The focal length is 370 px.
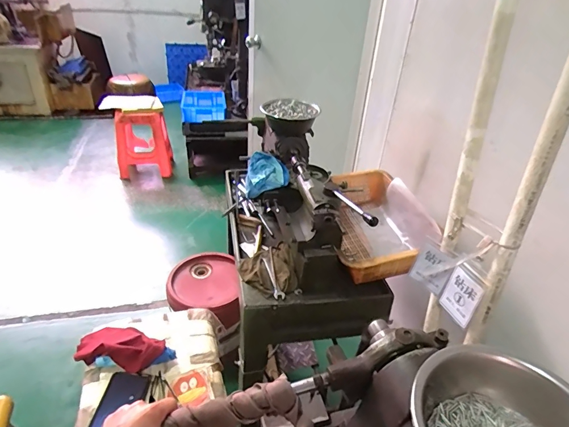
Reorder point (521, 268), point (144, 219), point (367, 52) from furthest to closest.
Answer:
point (144, 219)
point (367, 52)
point (521, 268)

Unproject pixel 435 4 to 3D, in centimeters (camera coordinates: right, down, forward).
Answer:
(44.4, -61.2, 109.4)

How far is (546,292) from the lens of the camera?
29.28 inches

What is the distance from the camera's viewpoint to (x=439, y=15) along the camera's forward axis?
3.552 feet

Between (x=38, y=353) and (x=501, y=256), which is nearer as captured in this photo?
(x=501, y=256)

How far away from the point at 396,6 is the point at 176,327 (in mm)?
1243

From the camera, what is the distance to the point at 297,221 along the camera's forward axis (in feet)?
3.06

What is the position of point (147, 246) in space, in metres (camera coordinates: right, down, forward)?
(-0.933, 0.223, 2.547)

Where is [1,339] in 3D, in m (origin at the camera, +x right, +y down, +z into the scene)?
(-1.225, 0.548, 1.617)

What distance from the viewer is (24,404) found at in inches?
52.94

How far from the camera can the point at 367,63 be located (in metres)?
1.52

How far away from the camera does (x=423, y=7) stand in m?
1.16

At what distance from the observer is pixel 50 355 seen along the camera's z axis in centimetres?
157.6

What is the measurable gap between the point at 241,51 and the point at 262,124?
1688mm

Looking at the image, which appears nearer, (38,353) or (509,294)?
(509,294)

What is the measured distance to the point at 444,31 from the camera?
3.525 feet

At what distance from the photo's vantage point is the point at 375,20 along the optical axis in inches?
56.61

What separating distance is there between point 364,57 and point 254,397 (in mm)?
1401

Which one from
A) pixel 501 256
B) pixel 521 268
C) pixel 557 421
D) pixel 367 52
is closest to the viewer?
pixel 557 421

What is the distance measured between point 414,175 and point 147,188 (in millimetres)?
2054

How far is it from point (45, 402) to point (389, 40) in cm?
181.8

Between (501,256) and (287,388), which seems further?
(501,256)

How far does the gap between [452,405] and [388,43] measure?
1.27 metres
